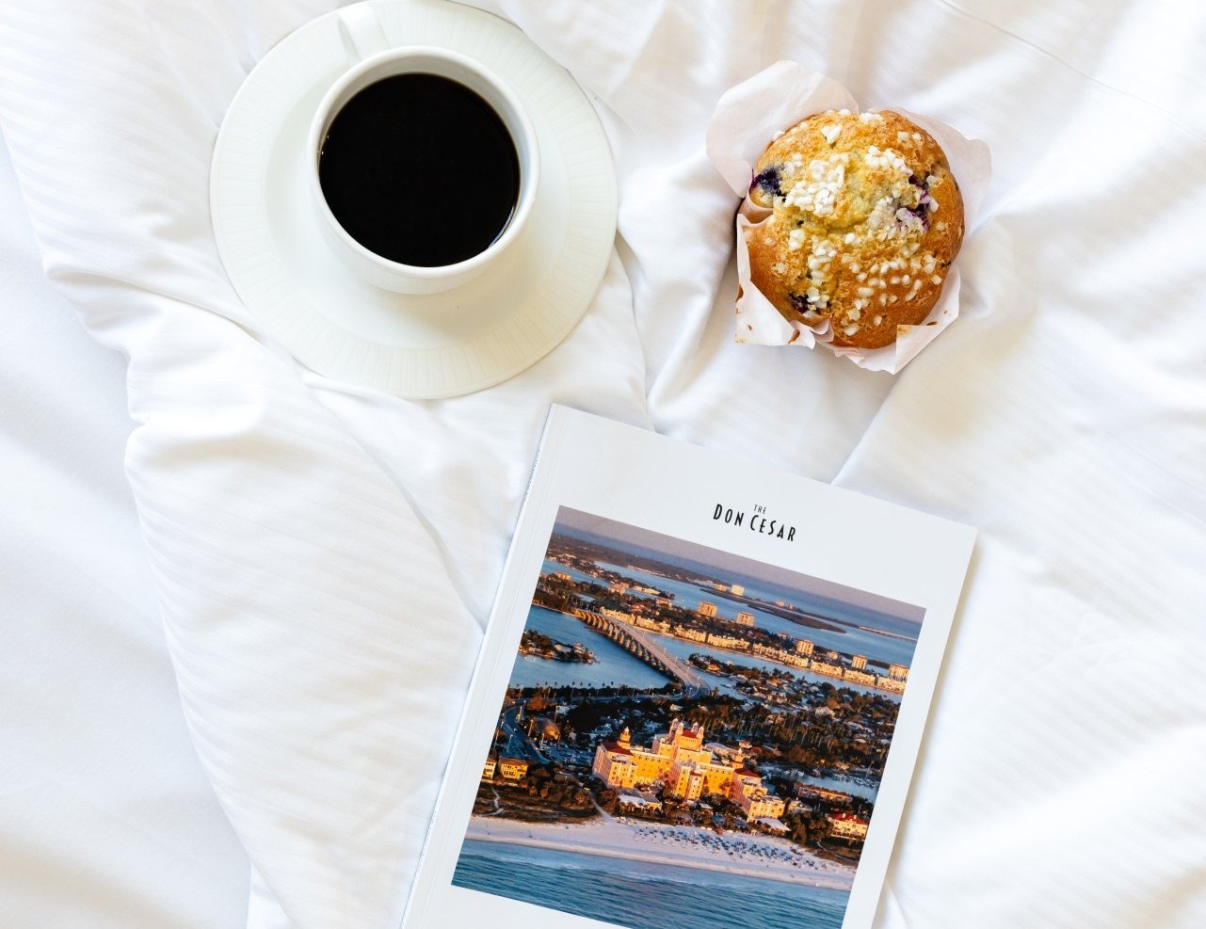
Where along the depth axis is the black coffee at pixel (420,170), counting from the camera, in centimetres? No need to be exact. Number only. 60
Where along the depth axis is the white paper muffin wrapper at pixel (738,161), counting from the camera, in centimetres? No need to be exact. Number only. 64
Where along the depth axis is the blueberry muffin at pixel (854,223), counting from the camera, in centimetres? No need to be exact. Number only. 61
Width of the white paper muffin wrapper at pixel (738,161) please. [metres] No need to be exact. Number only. 0.13
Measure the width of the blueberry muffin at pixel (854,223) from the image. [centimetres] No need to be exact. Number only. 9
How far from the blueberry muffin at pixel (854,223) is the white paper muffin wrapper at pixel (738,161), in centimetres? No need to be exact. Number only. 6
